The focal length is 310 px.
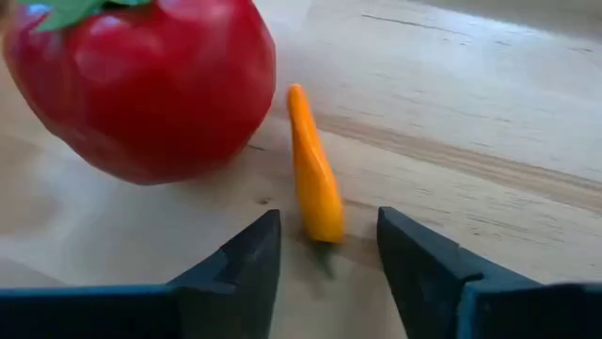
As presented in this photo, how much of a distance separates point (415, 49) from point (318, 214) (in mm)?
81

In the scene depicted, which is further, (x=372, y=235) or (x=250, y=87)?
(x=372, y=235)

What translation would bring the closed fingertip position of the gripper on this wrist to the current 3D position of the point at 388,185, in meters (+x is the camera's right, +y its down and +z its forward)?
(0.020, -0.013, 0.004)

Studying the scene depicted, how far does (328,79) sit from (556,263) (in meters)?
0.105

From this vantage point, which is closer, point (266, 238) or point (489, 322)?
point (489, 322)

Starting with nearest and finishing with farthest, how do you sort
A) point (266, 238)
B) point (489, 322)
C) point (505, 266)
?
point (489, 322), point (266, 238), point (505, 266)

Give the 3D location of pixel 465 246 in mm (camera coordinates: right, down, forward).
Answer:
(55, 26, 105)

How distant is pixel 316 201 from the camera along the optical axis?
103 millimetres

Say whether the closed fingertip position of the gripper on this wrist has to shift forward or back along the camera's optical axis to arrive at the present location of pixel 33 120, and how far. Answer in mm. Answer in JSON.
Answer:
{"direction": "forward", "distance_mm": 23}

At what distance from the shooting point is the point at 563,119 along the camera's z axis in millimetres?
114

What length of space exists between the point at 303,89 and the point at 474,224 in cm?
8.2

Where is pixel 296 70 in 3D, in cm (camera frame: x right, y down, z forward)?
(-0.4, -4.2, 12.8)

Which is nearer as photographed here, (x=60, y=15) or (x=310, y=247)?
(x=60, y=15)

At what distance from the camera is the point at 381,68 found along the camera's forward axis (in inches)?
4.94

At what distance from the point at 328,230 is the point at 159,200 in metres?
0.067

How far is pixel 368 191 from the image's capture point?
0.370 feet

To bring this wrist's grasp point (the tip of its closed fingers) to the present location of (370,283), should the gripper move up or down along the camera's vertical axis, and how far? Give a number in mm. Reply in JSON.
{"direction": "down", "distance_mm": 20}

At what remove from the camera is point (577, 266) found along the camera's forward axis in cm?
10.1

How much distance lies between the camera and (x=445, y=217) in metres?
0.108

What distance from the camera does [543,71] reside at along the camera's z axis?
0.120 meters

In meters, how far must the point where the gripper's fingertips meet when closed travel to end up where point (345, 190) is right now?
0.013

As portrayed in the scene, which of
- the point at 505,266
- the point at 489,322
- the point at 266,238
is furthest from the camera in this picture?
the point at 505,266

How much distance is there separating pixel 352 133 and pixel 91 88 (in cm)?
8.4

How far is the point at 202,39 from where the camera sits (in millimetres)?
73

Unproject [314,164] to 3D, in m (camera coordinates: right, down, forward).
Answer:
(0.003, -0.002, 0.106)

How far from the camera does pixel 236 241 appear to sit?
7.7 cm

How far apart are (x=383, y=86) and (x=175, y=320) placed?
4.42 inches
